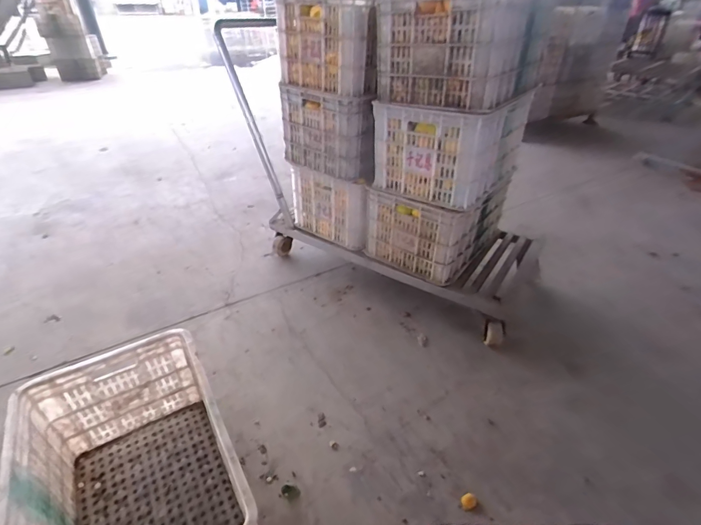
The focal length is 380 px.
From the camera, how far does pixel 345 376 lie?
46.16 inches

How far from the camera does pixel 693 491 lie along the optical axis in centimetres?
96.1

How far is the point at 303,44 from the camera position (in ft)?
3.961

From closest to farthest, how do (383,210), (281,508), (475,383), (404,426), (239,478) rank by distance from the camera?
1. (239,478)
2. (281,508)
3. (404,426)
4. (475,383)
5. (383,210)

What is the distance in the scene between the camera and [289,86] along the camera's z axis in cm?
130.8

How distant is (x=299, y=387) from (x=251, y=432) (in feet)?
0.609

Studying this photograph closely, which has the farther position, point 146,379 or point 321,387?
point 321,387

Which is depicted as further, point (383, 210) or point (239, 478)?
point (383, 210)

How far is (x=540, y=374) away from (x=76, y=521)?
1258 mm

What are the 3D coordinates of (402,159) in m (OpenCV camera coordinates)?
(0.162, -0.316, 1.176)

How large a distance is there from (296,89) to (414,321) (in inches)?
35.68

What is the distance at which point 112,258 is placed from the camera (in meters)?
1.747

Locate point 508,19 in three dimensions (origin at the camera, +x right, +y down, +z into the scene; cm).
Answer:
(36.9, -56.8, 89.0)

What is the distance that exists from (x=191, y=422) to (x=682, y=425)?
1333 millimetres

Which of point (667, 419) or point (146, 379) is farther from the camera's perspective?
point (667, 419)

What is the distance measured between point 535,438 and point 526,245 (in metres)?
0.900

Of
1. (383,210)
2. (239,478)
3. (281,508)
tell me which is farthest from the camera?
(383,210)

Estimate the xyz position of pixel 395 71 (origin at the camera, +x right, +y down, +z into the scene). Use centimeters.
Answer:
(13.0, -54.4, 108.7)

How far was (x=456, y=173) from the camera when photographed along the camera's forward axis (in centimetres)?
110.3

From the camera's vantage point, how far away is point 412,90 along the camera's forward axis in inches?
42.08

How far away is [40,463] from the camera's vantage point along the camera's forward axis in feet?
2.521

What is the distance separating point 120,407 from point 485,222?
1362 millimetres

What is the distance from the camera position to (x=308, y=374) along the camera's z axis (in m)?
1.194
